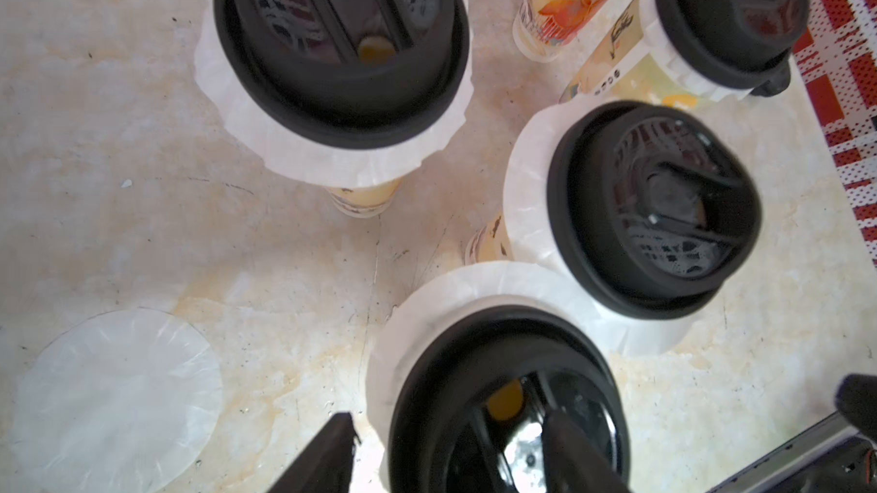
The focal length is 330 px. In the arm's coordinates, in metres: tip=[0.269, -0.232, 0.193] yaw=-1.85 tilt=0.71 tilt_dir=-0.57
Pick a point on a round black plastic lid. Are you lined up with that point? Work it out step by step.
Round black plastic lid: at (343, 35)
Where the gripper would land if it went straight down: (446, 428)
Offset right in the image ≈ -0.035 m
Offset up in the image ≈ 0.114 m
Image right, in the arm's axes = (cos(yaw), sin(yaw)) = (cos(-1.85), sin(-1.85)) = (-0.276, -0.961)
Image up, in the arm's axes = (-sin(yaw), cos(yaw)) = (0.961, -0.276)
Move = offset right × image right + offset up × image up = -0.035 × (-0.276, -0.961) + 0.114 × (0.961, -0.276) = (0.119, 0.002) m
Target = tip + move = (0.269, -0.232) + (0.119, 0.002) = (0.388, -0.230) m
Distance to move = √(0.119² + 0.002²) = 0.119 m
Lined up (within 0.02 m)? 0.119 ≥ 0.02, so no
